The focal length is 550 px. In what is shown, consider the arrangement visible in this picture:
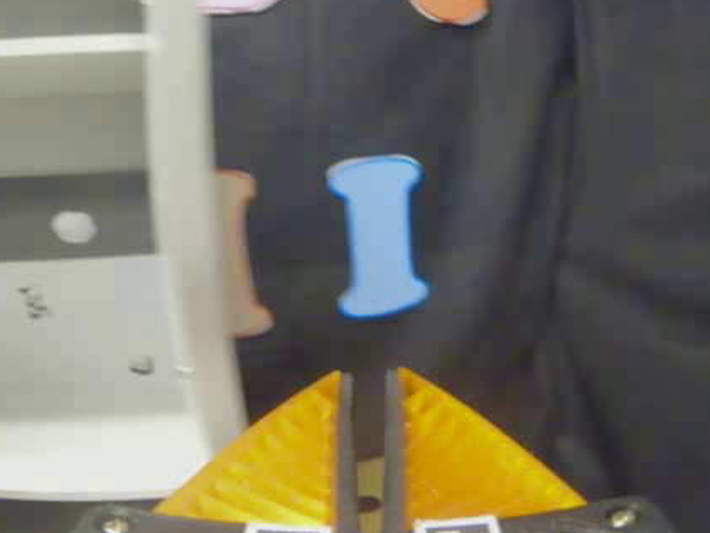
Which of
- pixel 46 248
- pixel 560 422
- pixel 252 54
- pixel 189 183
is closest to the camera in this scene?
pixel 189 183

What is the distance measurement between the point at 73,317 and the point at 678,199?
937 millimetres

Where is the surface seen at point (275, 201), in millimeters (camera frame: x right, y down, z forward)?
(-131, -119, 881)

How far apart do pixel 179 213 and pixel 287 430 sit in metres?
0.081

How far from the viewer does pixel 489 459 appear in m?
0.107

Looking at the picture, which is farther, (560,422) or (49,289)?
(560,422)

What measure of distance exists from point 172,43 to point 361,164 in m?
0.776

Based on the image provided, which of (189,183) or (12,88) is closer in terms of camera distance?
(189,183)

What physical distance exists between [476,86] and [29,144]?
2.535 feet

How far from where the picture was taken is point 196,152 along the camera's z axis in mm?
157

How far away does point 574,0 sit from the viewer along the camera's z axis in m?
0.919

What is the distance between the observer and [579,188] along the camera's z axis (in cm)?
100.5

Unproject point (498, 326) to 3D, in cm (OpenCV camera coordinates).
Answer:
(29.3, 14.9, 109.5)

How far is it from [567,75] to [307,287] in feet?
2.268

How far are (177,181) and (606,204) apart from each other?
3.129ft

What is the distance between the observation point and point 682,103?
76.6 centimetres

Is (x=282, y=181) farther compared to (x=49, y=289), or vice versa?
(x=282, y=181)

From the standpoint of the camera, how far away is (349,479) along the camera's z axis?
0.334ft

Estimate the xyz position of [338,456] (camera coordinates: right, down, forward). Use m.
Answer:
(-0.004, 0.047, 0.111)

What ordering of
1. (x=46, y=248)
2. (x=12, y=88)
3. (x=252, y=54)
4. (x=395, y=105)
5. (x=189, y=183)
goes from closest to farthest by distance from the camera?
(x=189, y=183)
(x=12, y=88)
(x=46, y=248)
(x=252, y=54)
(x=395, y=105)

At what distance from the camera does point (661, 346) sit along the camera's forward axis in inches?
34.25

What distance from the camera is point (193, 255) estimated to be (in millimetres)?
163

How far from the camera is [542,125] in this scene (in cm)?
96.9
